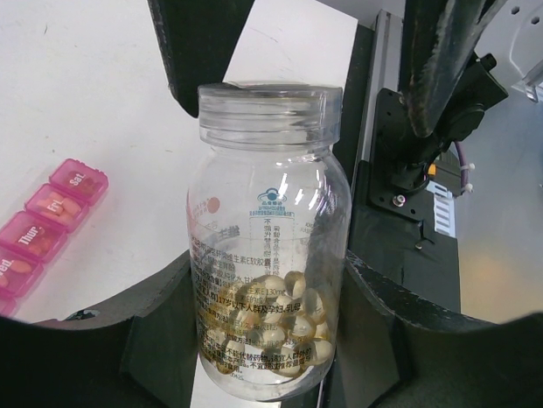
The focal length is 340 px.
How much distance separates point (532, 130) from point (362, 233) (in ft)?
1.325

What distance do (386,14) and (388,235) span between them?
0.429 m

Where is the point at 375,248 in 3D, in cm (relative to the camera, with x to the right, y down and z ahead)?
(10.8, 4.6, 35.6)

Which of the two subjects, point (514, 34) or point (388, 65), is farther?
point (388, 65)

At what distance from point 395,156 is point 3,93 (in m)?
0.413

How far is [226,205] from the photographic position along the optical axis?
0.286 feet

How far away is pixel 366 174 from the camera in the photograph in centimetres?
40.0

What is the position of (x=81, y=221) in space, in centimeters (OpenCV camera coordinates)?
(-15.6, 1.5, 28.0)

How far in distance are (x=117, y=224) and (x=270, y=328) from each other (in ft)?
0.790

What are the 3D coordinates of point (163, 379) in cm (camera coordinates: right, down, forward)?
(-2.7, 4.4, 8.5)

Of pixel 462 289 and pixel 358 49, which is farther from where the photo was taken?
pixel 358 49

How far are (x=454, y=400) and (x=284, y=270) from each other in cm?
4.7

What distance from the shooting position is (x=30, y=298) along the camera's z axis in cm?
25.1

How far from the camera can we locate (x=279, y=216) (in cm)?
8.4

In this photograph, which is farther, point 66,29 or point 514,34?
point 66,29

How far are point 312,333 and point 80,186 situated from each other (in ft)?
0.829

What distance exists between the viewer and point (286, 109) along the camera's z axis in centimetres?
7.8

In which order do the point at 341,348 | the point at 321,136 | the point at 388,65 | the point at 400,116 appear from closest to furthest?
the point at 321,136
the point at 341,348
the point at 400,116
the point at 388,65

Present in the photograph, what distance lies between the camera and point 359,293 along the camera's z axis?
0.093m

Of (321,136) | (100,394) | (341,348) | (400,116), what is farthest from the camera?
(400,116)

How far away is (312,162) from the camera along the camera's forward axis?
85 mm

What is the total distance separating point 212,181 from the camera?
3.51 inches

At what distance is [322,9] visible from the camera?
54.6 centimetres
